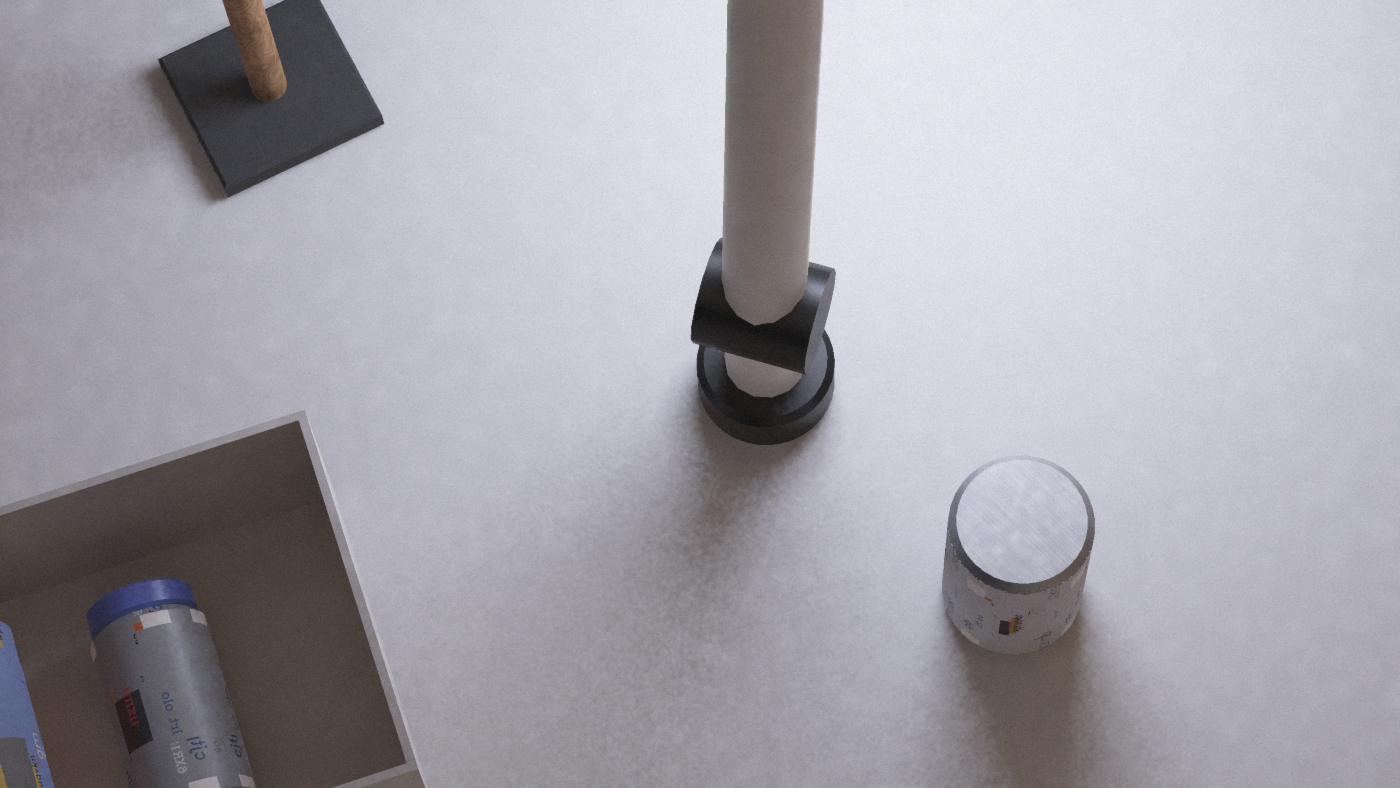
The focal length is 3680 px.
The can at pixel (1017, 554) is how far from the camera?
[a] 1.84 metres
[b] 1.05 metres
[a]

Measure how far the can at pixel (1017, 554) and the jar at pixel (166, 689) are from each other.
[a] 0.85 metres
[b] 0.44 metres
[b]

From where this photo was taken, how far away is the point at (299, 20)?
[a] 2.07 metres
[b] 0.98 metres
[a]

how far away is the jar at pixel (166, 689) from the camera in this shot
[a] 1.01 metres
[b] 1.88 metres
[b]

If I drew a straight line from the point at (360, 654) to the point at (260, 603), how long would it be?
[a] 0.10 metres
[b] 0.02 metres
[c] 0.04 metres
[d] 0.06 metres
[d]

